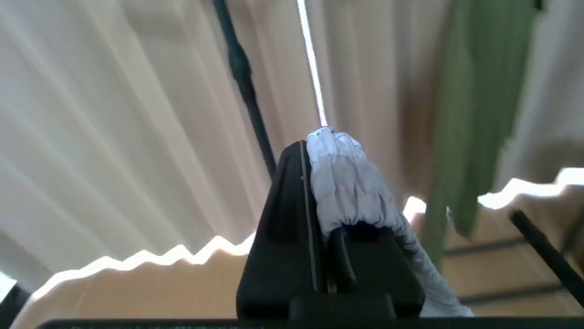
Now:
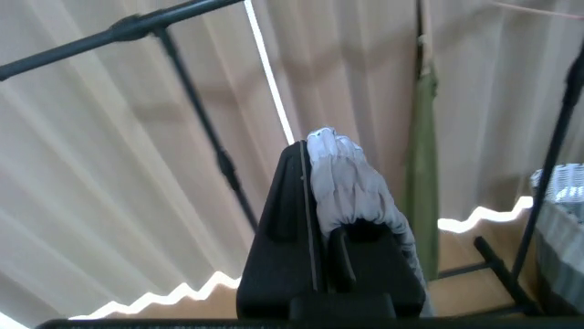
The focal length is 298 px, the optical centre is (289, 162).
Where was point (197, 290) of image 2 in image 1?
[195, 253]
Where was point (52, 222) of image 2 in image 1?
[34, 160]
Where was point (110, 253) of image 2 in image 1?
[100, 204]
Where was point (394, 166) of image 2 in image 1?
[429, 119]
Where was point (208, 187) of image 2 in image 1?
[213, 129]
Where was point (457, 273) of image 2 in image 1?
[491, 248]
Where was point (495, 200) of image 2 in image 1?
[536, 171]
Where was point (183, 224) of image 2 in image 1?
[183, 175]
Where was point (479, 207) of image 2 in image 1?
[516, 180]
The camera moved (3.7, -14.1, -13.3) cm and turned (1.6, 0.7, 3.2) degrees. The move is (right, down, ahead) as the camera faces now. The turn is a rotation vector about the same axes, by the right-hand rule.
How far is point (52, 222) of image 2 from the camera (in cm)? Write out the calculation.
Same point in image 1: (34, 160)
Lens distortion: small
Corrected for the turn = (34, 160) rotated by (-1.6, -0.7, -3.2) degrees = (28, 183)
Parallax in y = 183 - 222 = -39 px
Pixels from centre = 183 - 162 = 21 px
Depth = (focal length · move down - pixels from centre · move ahead) / parallax = (298 · (-14.1) - 21 · (-13.3)) / (-39) = (-4201.8 - (-279.3)) / (-39) = -3922.5 / (-39) = 100.6 cm
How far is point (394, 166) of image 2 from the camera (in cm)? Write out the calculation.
Same point in image 1: (429, 119)
Lens distortion: small
Corrected for the turn = (429, 119) rotated by (-1.6, -0.7, -3.2) degrees = (422, 120)
Parallax in y = 120 - 166 = -46 px
Pixels from centre = 120 - 162 = -42 px
Depth = (focal length · move down - pixels from centre · move ahead) / parallax = (298 · (-14.1) - (-42) · (-13.3)) / (-46) = (-4201.8 - 558.6) / (-46) = -4760.4 / (-46) = 103.5 cm
